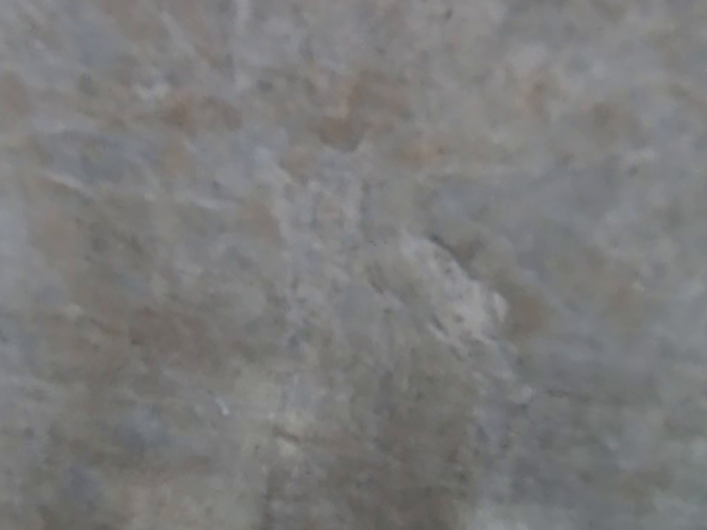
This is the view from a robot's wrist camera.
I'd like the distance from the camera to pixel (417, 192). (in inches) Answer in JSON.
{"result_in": 2.9}
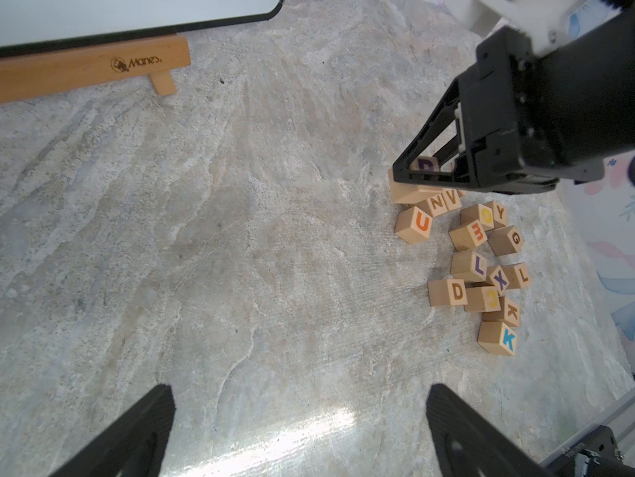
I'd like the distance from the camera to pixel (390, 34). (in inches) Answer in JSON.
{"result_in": 17.5}
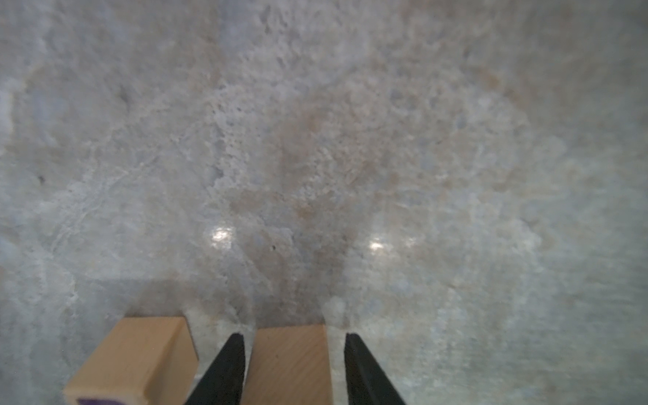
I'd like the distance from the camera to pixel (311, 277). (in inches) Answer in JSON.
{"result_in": 3.7}
